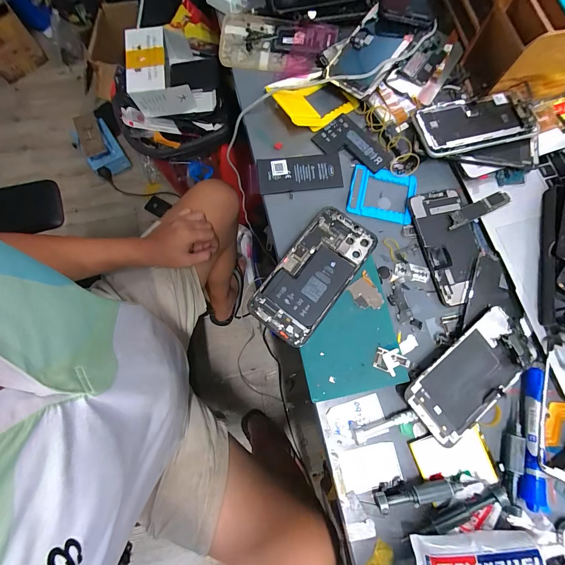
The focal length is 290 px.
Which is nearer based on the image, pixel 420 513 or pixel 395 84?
pixel 420 513

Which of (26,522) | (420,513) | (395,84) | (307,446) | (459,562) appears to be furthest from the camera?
(307,446)

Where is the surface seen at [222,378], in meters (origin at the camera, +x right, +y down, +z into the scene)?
(-0.210, 0.334, 1.021)

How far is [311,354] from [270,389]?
756 millimetres

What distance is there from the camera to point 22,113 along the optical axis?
130.0 cm

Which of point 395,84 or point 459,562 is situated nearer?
point 459,562

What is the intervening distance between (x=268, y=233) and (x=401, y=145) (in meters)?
0.544

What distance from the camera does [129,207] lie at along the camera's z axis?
1166 mm

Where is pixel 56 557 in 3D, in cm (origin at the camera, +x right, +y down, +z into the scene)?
(-15.5, 18.8, 20.1)

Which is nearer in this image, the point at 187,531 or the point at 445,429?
the point at 445,429

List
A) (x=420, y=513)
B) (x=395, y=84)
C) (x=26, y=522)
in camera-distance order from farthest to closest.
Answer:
(x=395, y=84)
(x=420, y=513)
(x=26, y=522)

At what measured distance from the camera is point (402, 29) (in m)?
0.404

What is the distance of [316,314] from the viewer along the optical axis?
32.4cm

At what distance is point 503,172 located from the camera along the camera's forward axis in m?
0.377

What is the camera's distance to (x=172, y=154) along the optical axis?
83.3cm

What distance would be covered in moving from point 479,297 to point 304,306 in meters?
0.211

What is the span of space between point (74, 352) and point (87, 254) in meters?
0.293

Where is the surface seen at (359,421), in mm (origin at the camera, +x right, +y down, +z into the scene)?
(83, 151, 319)

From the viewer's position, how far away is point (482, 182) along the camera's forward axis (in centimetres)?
37.9

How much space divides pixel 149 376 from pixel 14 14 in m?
1.860

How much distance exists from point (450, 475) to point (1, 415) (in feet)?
1.283

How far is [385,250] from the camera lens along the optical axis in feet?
1.201

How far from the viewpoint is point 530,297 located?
34.3 cm
